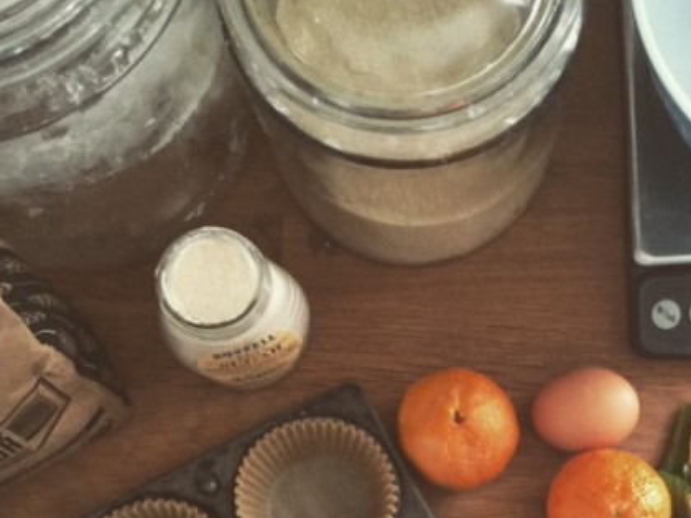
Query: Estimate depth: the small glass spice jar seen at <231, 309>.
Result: Approx. 68.3cm
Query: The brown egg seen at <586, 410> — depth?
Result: Approx. 73.5cm
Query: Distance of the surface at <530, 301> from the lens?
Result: Approx. 77.3cm
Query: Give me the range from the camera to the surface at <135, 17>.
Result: Approx. 66.1cm
